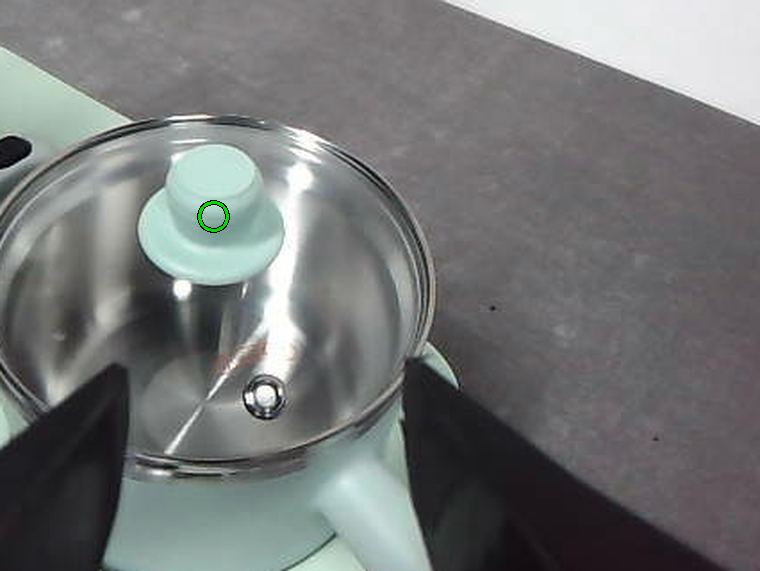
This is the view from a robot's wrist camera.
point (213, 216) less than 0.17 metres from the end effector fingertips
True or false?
true
